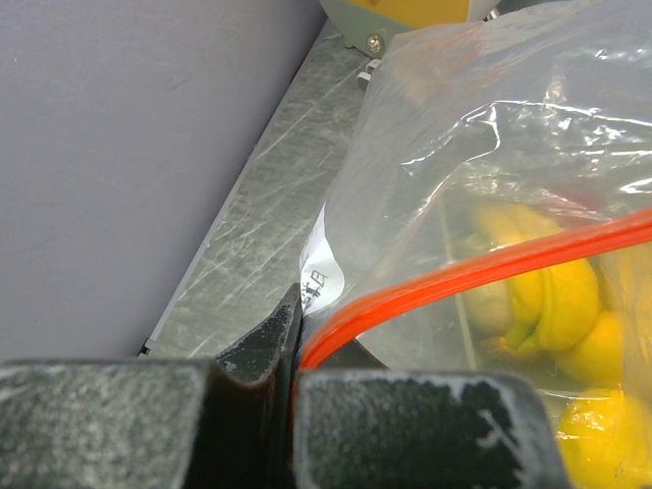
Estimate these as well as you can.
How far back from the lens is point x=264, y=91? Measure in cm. Looks like 57.4 centimeters.
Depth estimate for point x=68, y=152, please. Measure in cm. About 34.5 centimeters from the camera.
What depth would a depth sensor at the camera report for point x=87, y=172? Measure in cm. I'd say 36.6 centimeters.
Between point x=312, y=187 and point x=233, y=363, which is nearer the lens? Point x=233, y=363.
